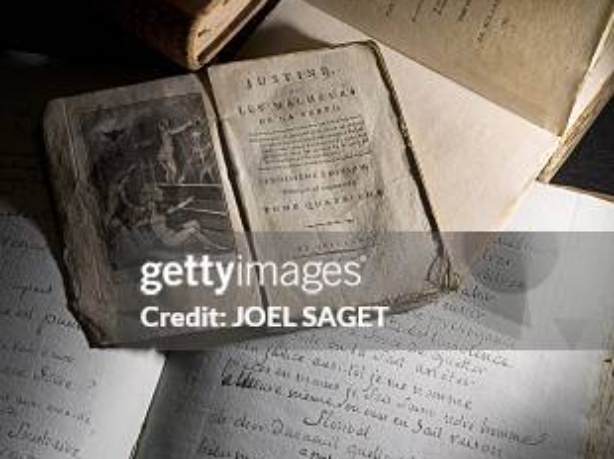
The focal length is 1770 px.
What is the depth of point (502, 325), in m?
0.789
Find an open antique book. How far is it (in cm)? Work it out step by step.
Pixel: (242, 196)
Edge pixels: (60, 212), (420, 181)
Span in the image = √((420 - 60)² + (212 - 181)²) = 361 px
True span ≈ 16.4 cm
Distance = focal length · true span / span in the image = 1770 · 16.4 / 361 = 80.4 cm
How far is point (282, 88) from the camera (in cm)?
82.2
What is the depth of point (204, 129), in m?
0.816
